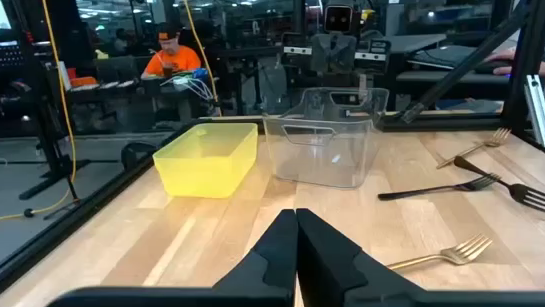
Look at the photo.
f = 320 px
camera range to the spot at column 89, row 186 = 257.6 centimeters.
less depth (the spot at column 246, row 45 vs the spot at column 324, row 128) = The spot at column 324, row 128.
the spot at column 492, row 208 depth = 41.8 centimeters.
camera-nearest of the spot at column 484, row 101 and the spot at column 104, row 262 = The spot at column 104, row 262.
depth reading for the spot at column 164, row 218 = 44.8 centimeters.
